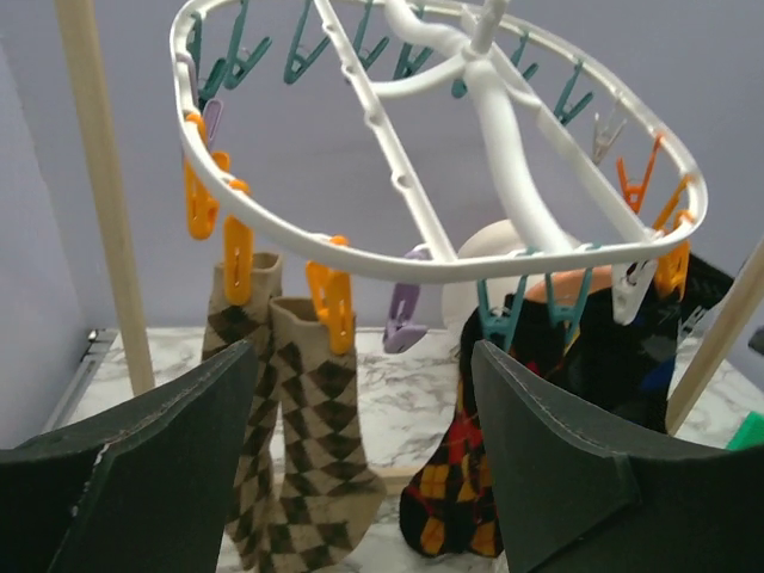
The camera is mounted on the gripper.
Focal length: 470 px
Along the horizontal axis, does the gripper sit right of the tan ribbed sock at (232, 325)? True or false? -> True
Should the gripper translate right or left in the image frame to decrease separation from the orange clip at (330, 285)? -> Left
